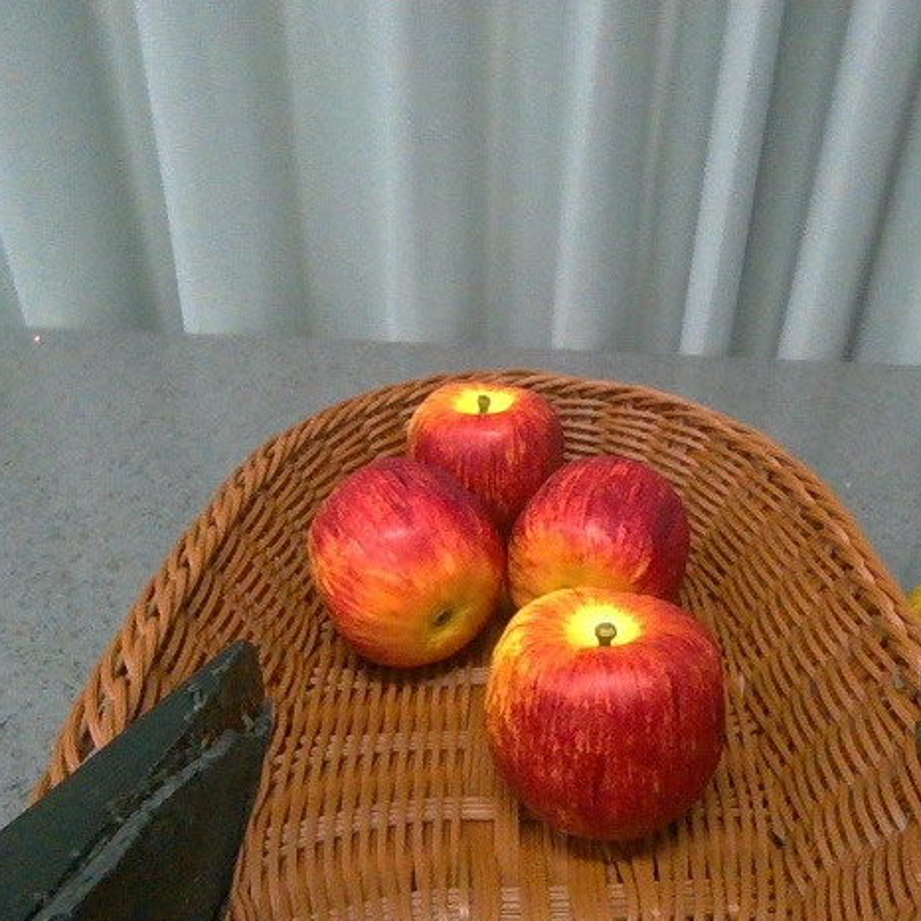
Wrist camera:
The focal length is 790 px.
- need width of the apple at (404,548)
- About 7.3 centimetres.
